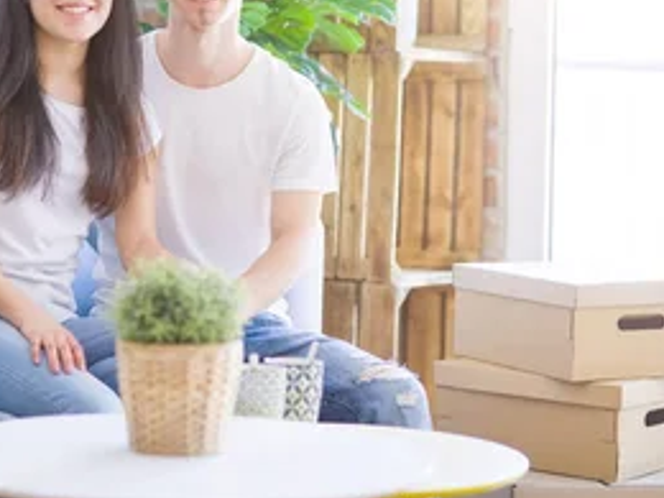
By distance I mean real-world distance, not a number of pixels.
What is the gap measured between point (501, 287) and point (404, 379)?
71 centimetres

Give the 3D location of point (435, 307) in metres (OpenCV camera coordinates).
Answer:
(0.24, 0.14, 4.46)

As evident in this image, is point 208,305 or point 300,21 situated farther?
point 300,21

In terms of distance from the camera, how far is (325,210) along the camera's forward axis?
13.7 ft

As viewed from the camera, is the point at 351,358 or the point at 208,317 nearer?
the point at 208,317

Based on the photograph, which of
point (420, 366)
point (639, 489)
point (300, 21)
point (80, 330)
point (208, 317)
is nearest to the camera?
point (208, 317)

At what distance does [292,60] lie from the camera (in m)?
3.75

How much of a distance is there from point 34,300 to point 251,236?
36 cm

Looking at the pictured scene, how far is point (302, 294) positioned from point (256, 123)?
1.46 feet

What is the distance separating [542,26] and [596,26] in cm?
12

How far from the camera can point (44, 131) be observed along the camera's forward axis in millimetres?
2650

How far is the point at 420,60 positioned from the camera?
417 cm

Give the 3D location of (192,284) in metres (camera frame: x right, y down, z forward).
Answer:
(-0.13, 0.03, 1.78)

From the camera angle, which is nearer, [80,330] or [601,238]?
[80,330]

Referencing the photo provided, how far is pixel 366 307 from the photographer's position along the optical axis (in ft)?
13.6

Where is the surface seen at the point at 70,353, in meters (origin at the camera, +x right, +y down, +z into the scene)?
(-0.35, 0.14, 2.53)

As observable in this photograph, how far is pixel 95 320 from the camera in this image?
2.75m

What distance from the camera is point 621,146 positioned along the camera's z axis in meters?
4.26

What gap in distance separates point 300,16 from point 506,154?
2.58 feet

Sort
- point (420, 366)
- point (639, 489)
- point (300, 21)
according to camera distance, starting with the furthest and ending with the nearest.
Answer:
1. point (420, 366)
2. point (300, 21)
3. point (639, 489)

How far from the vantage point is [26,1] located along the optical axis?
270 centimetres

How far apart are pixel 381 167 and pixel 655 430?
1.02 m

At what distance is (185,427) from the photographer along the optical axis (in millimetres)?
1800
